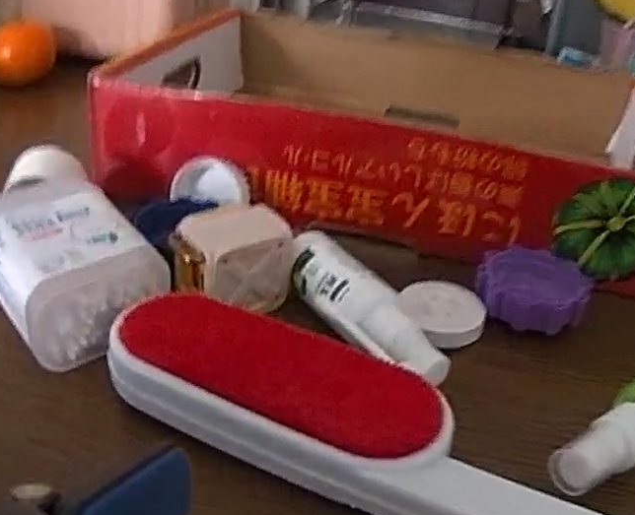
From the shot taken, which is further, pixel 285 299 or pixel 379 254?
pixel 379 254

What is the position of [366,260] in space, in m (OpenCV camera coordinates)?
(0.025, 0.002, 0.382)

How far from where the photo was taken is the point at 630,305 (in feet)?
1.18

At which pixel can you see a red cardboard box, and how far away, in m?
(390, 180), 0.370 m

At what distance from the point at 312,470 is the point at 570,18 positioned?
123.01 inches

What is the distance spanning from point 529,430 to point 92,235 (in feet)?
0.64

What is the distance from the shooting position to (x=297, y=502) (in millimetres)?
238

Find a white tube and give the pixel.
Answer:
(361, 303)

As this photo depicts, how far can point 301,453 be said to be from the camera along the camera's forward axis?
0.23 meters

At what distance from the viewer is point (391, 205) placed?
377 millimetres

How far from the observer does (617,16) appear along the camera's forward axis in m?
2.47

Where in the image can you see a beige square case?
(233, 259)

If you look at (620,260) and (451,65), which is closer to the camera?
(620,260)

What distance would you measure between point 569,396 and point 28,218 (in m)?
0.25

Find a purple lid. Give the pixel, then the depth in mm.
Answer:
(533, 291), 329 mm

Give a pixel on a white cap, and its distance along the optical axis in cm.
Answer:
(44,167), 35.4 cm

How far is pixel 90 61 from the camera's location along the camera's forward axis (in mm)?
666

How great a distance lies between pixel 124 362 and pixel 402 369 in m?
0.10

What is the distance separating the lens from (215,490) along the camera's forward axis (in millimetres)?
240

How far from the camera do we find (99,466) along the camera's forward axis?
24.5cm

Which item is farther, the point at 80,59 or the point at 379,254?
the point at 80,59

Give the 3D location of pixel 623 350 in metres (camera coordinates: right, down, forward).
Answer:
(0.144, 0.044, 0.325)

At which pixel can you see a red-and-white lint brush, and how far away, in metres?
(331, 412), 0.236 metres
